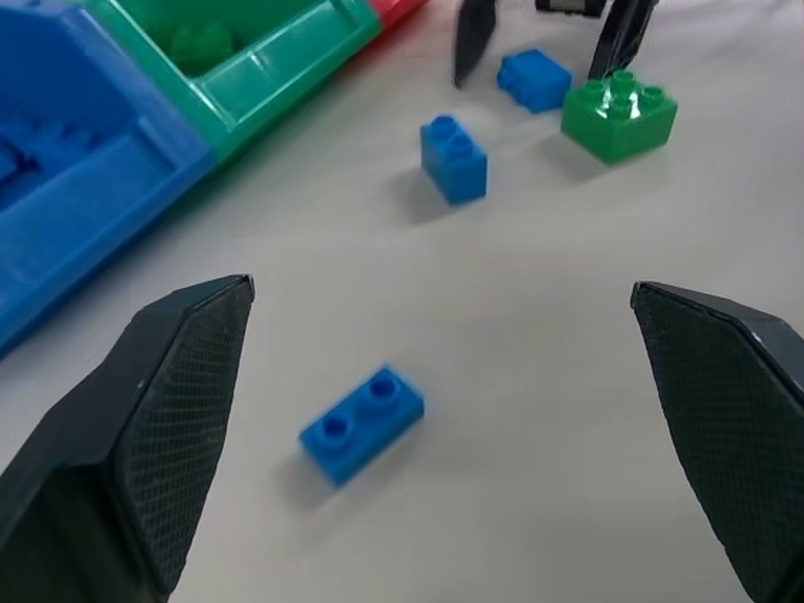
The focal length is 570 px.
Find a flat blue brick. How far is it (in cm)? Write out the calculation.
Pixel: (361, 424)
Edges: (316, 462), (410, 383)
Span in the image = √((410 - 316)² + (462 - 383)²) = 123 px
Actual span ≈ 3.2 cm
Distance from the camera = focal length · actual span / span in the image = 570 · 3.2 / 123 = 14.8 cm
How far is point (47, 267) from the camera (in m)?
0.170
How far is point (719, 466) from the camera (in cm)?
7.6
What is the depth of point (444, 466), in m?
0.144
